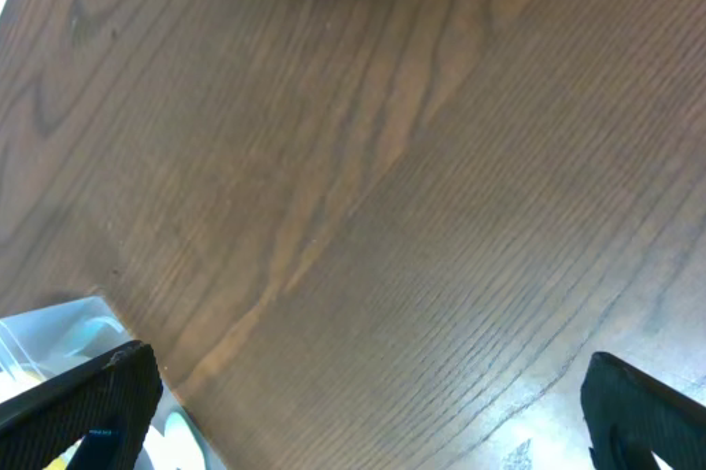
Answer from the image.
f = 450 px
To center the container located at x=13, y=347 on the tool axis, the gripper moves 23.0 centimeters to the left and 12.3 centimeters down.
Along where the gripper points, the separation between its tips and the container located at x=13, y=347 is 15.3 centimeters.
